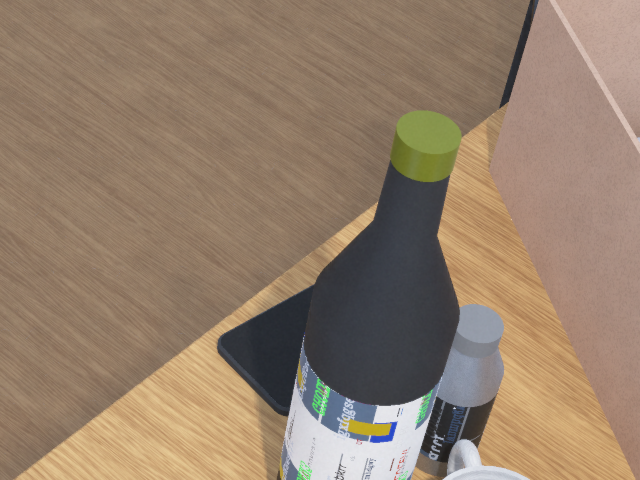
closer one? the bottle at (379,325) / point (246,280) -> bottle at (379,325)
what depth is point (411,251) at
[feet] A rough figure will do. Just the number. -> 2
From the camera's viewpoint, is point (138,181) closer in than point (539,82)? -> No
